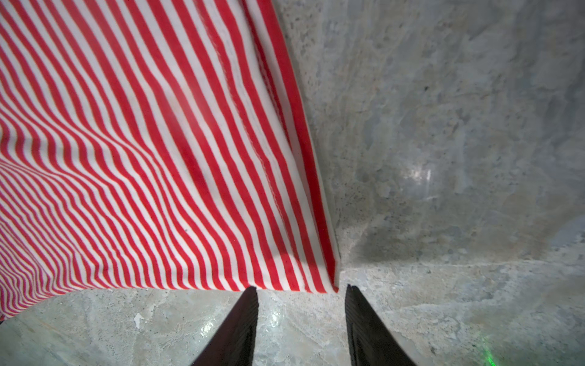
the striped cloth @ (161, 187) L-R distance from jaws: left 0.075 m
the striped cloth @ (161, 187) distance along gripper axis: 0.037 m
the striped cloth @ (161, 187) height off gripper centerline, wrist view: up 0.035 m
